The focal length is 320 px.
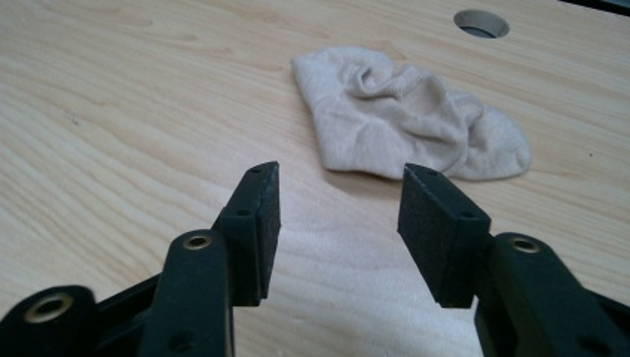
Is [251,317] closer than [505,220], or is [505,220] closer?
[251,317]

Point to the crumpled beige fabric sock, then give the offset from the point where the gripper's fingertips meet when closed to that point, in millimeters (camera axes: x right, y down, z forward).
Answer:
[407, 112], offset (44, -44, 69)

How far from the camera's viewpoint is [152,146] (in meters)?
0.201

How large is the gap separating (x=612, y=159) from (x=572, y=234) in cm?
7.4

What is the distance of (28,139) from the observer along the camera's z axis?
202 mm

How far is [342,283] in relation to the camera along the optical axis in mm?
154

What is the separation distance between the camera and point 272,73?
24.6 cm

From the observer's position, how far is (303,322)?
0.144 metres

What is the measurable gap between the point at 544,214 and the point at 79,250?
0.813 feet

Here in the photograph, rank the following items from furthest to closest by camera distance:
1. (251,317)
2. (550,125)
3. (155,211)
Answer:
(550,125), (155,211), (251,317)

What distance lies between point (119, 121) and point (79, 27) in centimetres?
13.5

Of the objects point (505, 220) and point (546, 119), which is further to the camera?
point (546, 119)

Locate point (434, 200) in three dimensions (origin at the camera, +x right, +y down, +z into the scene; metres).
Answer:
(0.030, 0.006, 0.082)

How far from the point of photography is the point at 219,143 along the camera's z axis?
204 millimetres

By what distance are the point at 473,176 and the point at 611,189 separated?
0.275 feet

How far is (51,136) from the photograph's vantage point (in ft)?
0.671

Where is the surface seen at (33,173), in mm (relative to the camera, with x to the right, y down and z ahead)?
(-164, -3, 187)

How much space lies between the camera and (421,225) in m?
0.089
